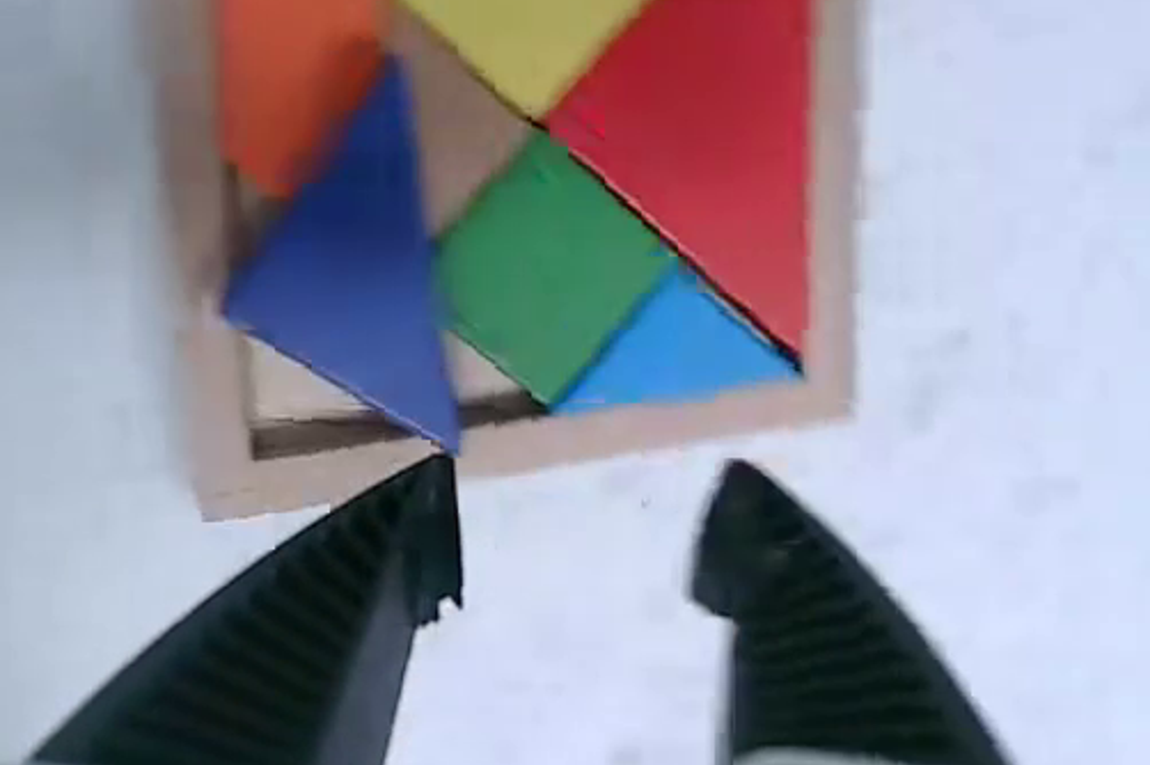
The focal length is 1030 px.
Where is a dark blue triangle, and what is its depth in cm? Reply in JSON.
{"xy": [349, 250], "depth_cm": 16.5}
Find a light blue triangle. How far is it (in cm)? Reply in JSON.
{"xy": [679, 353], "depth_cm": 18.2}
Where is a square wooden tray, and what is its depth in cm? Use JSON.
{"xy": [518, 447], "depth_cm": 17.7}
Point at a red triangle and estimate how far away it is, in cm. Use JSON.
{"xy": [725, 101], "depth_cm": 16.9}
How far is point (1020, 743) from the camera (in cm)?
21.6
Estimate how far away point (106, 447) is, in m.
0.172
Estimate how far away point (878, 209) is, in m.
0.182
